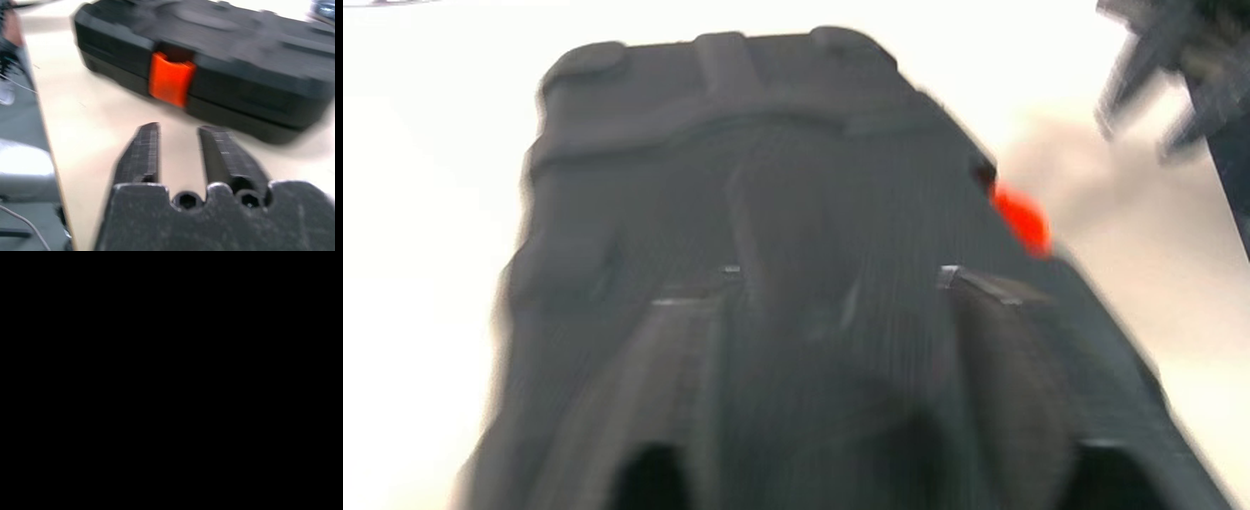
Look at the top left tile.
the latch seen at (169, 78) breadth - 0.034 m
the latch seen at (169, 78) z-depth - 0.156 m
